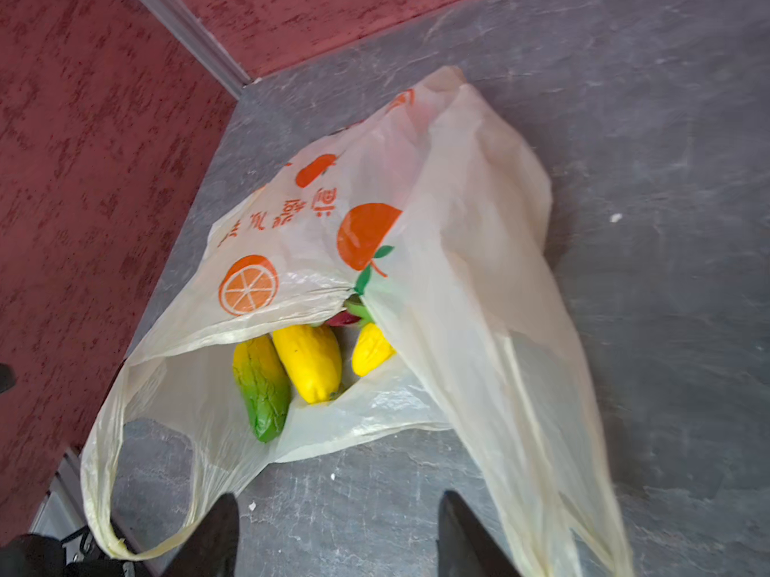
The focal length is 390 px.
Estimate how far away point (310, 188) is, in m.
0.346
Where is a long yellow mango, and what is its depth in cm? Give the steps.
Position in the image: (305, 346)
Endpoints: (286, 370), (339, 353)
Size in pixels = sqrt((339 - 286)^2 + (370 - 353)^2) = 56 px
True size: about 5.2 cm
Depth = focal length * true size / size in pixels = 390 * 5.2 / 56 = 36.2 cm
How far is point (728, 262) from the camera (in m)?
0.241
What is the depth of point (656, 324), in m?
0.251
